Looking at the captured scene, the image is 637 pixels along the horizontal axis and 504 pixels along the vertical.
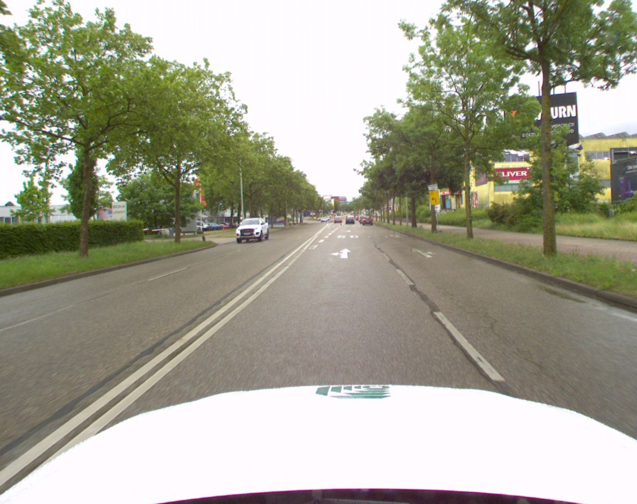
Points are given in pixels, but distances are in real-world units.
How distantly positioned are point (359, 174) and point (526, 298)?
6062 cm

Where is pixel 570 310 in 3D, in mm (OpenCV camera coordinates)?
(4045, 910, 7052)

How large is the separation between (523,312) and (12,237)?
884 inches

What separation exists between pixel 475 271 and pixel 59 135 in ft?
58.4

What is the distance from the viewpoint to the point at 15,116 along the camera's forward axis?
58.6 feet

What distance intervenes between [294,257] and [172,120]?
8.59m

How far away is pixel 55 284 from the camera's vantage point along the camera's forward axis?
557 inches

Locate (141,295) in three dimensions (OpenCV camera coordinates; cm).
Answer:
(-384, 89, 1026)

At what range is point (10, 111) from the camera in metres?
17.8

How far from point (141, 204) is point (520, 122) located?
116 ft

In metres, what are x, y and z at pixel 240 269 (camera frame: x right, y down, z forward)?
(-2.39, 0.50, 14.44)

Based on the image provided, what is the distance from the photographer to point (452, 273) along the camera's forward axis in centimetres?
1197

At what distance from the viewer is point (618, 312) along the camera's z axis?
6854 mm

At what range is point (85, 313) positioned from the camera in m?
8.56

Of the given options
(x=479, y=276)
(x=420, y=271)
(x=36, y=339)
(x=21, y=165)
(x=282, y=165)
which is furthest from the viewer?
(x=282, y=165)

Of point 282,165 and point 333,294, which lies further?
point 282,165

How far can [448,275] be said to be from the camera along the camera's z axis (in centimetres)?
1143

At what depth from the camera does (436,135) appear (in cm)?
2661

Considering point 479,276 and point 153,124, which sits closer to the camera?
point 479,276

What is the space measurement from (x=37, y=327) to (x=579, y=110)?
3296 cm

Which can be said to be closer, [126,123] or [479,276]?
[479,276]

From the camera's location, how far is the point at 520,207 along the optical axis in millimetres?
30754

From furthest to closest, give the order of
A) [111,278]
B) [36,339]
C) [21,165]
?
1. [21,165]
2. [111,278]
3. [36,339]
